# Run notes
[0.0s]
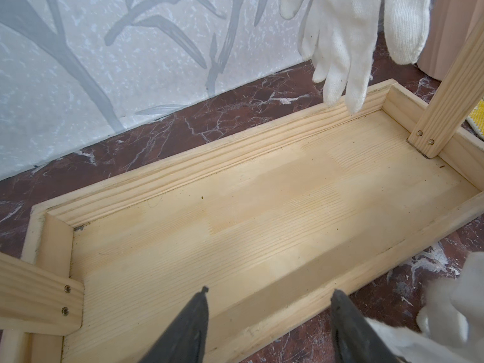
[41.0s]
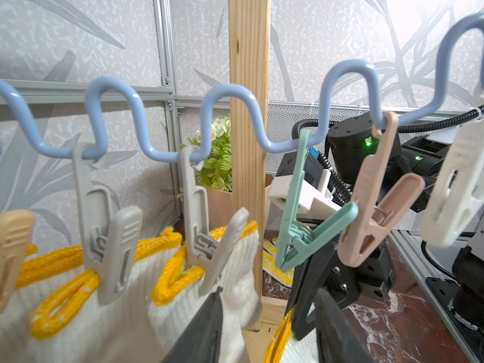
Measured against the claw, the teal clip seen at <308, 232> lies right.
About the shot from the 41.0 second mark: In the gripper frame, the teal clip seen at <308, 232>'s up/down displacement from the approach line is 0.6 cm up.
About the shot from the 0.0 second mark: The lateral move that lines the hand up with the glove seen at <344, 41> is 6.6 cm to the right.
